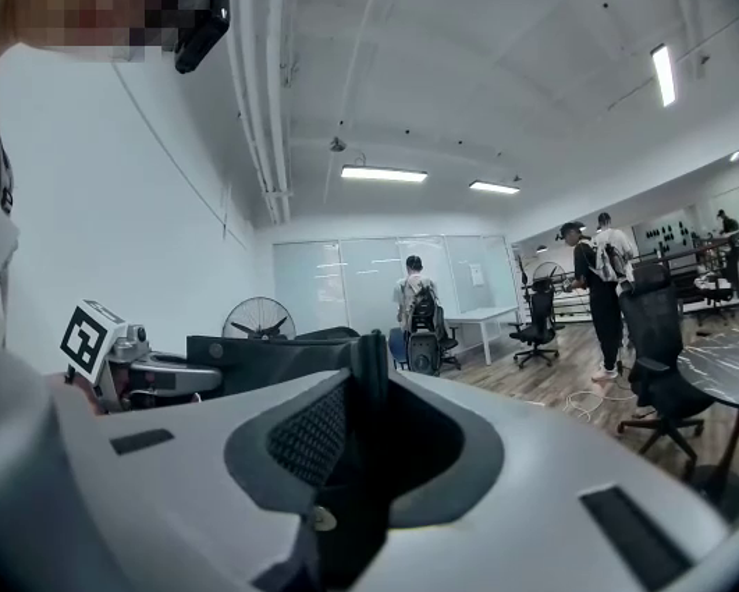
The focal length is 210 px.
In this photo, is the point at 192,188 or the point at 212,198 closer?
the point at 192,188

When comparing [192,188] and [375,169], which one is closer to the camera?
[192,188]

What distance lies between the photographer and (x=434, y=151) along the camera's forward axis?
10.861 ft

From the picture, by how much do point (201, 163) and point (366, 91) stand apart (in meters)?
2.42

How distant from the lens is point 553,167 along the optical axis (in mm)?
3570

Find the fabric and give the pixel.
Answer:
[369, 367]

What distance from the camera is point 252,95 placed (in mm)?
1078

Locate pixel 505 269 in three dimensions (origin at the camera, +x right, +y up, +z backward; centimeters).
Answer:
(382.4, 67.0, -527.8)

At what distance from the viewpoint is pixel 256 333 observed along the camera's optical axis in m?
2.04

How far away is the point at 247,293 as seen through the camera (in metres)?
2.74

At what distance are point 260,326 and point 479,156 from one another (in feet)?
16.70

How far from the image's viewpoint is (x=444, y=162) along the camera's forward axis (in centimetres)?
369.3

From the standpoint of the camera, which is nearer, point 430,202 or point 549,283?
point 549,283

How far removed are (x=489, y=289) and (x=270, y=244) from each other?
5.12 m

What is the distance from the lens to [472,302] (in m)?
4.75

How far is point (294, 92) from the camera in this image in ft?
6.67

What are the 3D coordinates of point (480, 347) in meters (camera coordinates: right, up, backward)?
(2.574, -1.238, -4.569)

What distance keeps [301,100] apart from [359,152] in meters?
1.32
